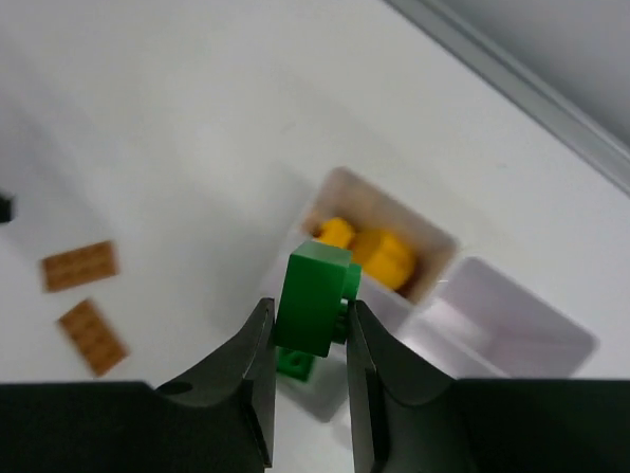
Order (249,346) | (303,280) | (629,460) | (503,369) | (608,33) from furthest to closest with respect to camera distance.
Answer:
(608,33) → (503,369) → (303,280) → (249,346) → (629,460)

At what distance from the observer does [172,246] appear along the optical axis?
1.266ft

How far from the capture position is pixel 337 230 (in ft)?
1.061

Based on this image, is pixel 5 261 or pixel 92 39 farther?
pixel 92 39

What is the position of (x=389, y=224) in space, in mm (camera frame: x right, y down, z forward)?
(53, -8, 296)

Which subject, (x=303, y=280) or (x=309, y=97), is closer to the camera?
(x=303, y=280)

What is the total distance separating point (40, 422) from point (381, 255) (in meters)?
0.278

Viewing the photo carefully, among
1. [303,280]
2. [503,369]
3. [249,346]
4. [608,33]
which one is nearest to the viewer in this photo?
[249,346]

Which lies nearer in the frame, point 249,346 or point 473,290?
point 249,346

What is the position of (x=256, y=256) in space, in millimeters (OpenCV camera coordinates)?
(-54, 19, 384)

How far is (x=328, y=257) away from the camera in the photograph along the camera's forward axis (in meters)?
0.136

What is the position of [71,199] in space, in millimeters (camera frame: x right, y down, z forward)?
(-231, -35, 396)

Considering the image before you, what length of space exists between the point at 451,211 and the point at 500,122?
10.9 cm

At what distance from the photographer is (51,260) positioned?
0.378 meters

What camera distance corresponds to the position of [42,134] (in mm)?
412

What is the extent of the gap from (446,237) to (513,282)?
0.047m

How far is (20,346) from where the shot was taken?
0.363 m

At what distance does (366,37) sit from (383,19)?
0.029 meters

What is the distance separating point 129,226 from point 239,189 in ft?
0.354

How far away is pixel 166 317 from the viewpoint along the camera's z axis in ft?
1.214

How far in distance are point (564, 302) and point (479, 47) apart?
280mm

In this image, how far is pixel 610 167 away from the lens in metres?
0.416

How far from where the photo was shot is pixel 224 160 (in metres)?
0.406
